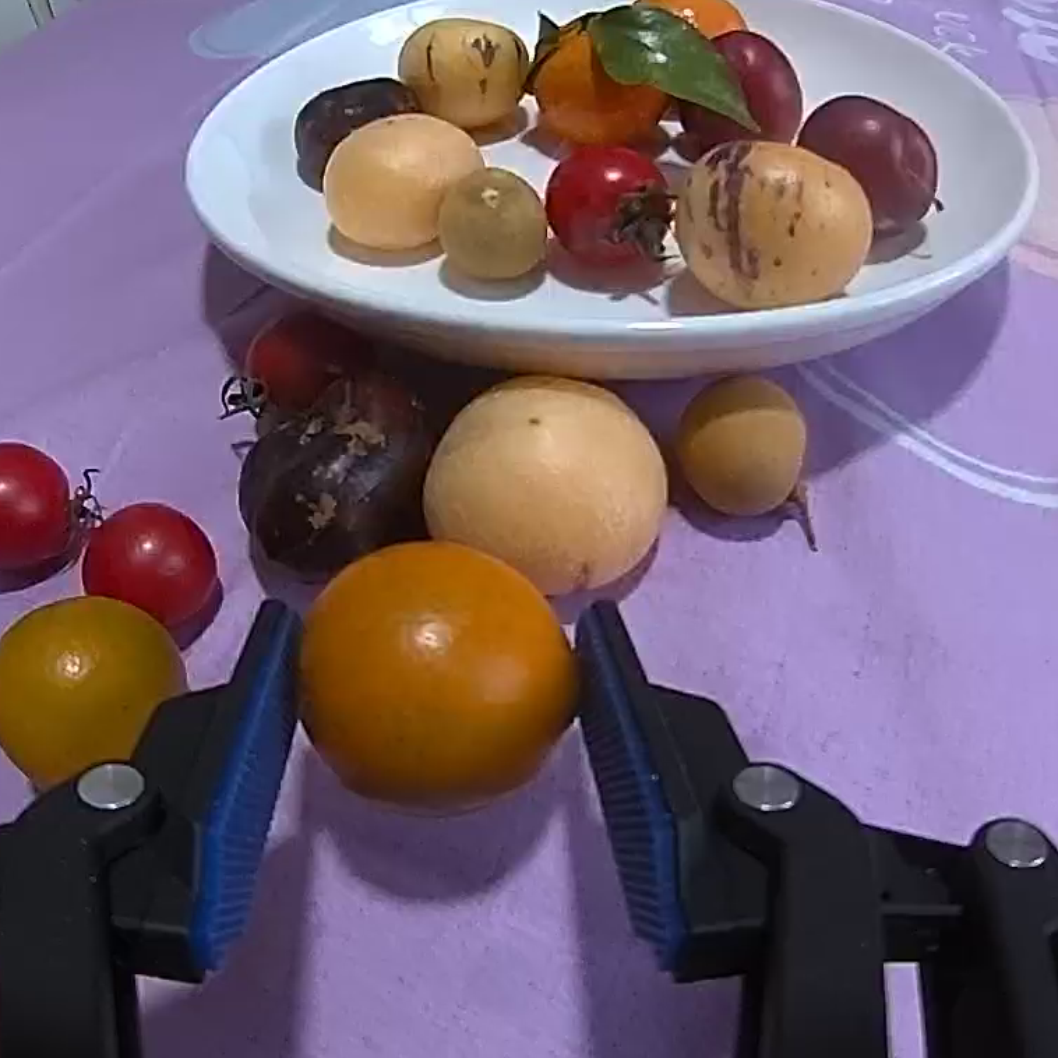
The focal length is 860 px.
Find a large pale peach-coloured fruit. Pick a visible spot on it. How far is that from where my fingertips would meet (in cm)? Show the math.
Where the fingertips would meet: pixel (441, 652), depth ~ 12.9 cm
Large pale peach-coloured fruit: pixel (545, 485), depth ~ 15.2 cm
Forward = object depth - fingertip depth = 15.2 - 12.9 = 2.3 cm
Right of the fingertips ~ 1.9 cm
Down from the fingertips ~ -2.4 cm
Distance = sqrt(forward**2 + right**2 + down**2) = sqrt(2.3**2 + 1.9**2 + (-2.4)**2) = 3.8 cm
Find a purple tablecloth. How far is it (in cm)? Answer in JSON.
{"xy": [935, 751], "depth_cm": 12.7}
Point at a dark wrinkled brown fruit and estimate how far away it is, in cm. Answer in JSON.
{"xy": [330, 472], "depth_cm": 15.8}
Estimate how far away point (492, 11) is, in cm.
33.3
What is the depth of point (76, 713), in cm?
12.7
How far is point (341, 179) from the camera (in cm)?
22.9
